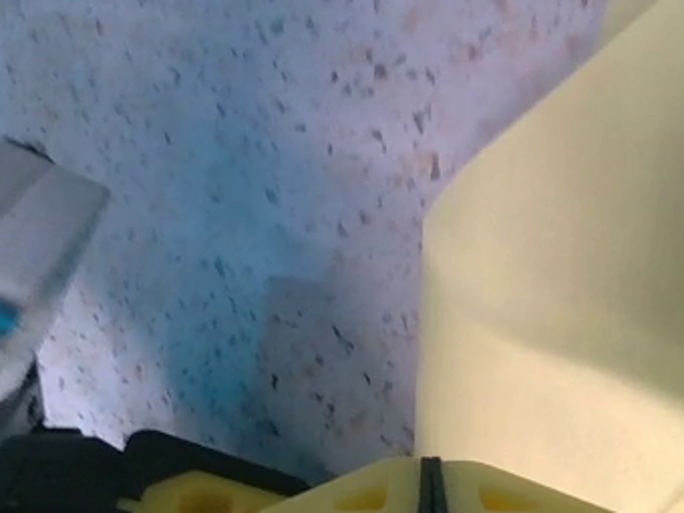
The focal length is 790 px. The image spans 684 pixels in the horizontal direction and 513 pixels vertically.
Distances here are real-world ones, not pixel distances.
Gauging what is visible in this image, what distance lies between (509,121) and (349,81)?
0.119 feet

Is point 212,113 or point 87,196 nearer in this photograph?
point 87,196

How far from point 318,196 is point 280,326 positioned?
33 mm

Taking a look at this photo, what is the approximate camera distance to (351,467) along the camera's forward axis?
168mm

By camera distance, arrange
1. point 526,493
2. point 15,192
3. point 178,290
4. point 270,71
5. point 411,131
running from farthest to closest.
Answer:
point 178,290 > point 270,71 > point 411,131 > point 15,192 > point 526,493

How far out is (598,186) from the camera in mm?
111

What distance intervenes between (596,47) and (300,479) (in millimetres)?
104

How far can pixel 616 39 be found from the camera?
0.109 metres

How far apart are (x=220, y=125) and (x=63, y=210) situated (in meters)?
0.070

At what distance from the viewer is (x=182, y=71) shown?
0.184 m

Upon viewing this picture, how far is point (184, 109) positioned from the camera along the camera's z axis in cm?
18.6

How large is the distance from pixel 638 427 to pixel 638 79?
51 millimetres

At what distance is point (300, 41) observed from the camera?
0.155 meters

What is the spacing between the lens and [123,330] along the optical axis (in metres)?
0.223

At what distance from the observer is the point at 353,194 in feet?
0.502

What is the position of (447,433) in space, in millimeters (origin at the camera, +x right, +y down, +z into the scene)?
(19, 32, 145)

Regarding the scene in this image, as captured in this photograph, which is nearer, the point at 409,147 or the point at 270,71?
the point at 409,147

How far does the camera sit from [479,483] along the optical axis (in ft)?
0.268

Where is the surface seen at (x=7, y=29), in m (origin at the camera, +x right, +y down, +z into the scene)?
(-0.100, -0.068, 0.241)

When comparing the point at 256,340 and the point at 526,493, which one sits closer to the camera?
the point at 526,493

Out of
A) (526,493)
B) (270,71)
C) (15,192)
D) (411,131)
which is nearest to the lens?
(526,493)

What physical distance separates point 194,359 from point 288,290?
0.043 meters

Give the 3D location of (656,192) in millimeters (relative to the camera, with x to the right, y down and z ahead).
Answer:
(44, -9, 106)
